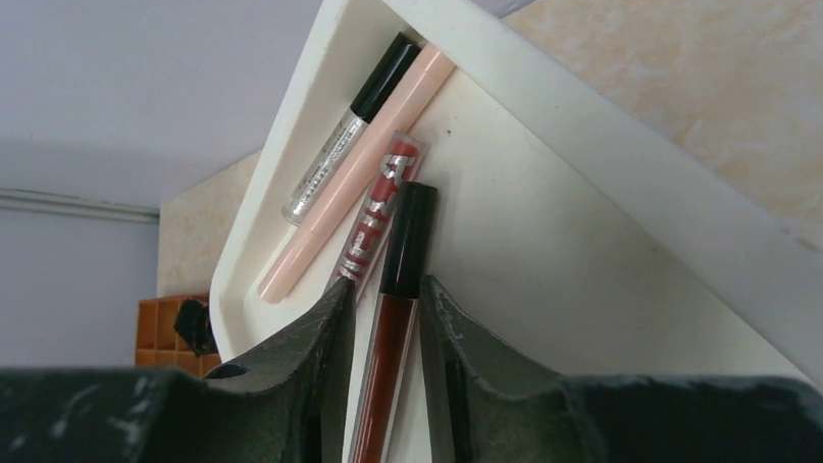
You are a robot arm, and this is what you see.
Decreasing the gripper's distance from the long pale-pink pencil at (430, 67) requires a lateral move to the right.
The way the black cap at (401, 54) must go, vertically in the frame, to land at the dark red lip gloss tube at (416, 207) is down.
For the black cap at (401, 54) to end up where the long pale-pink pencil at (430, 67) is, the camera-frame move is 1.0 centimeters right, 0.7 centimeters down and 0.6 centimeters back.
